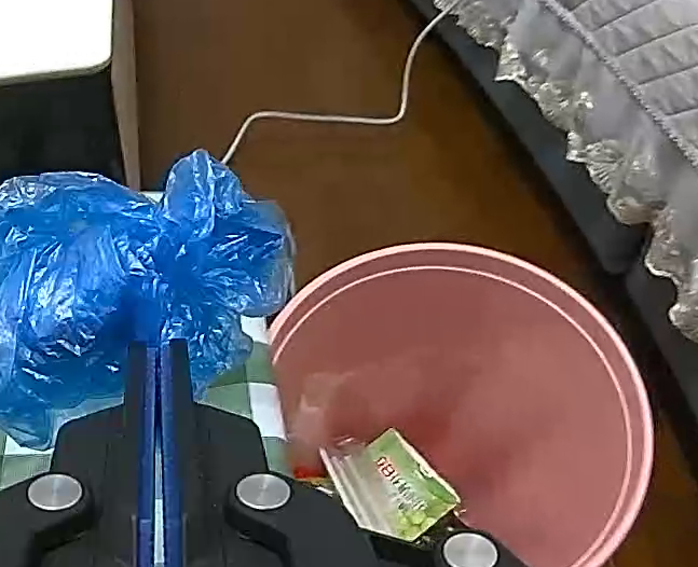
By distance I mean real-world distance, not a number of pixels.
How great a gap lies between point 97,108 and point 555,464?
398mm

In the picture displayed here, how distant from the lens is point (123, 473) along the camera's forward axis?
0.279 feet

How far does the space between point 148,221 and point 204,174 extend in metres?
0.016

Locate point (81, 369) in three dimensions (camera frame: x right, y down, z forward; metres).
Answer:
(-0.049, 0.017, 0.116)

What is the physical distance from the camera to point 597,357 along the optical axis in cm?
42.5

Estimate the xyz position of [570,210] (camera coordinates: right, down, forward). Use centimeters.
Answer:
(29.2, -8.5, 82.8)

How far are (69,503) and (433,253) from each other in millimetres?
391

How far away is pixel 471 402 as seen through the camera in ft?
1.742

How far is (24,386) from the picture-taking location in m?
0.115

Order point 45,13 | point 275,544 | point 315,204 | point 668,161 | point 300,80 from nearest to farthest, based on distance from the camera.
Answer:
point 275,544 → point 45,13 → point 668,161 → point 315,204 → point 300,80

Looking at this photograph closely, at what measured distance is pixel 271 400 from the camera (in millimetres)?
321

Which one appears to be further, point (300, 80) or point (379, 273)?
point (300, 80)

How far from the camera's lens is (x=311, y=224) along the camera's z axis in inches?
33.28

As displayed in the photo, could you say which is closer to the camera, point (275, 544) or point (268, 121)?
point (275, 544)

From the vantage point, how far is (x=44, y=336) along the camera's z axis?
11.2cm

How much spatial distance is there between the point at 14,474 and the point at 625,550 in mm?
583

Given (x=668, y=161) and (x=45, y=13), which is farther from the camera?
(x=668, y=161)

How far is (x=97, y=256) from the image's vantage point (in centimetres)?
11.7

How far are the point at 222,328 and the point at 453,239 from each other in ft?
2.452

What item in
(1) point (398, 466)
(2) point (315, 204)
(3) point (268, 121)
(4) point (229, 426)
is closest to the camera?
(4) point (229, 426)

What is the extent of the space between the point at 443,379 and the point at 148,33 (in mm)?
944

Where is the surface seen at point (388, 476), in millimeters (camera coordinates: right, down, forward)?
(38, 155, 524)

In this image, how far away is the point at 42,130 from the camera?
13.90 inches
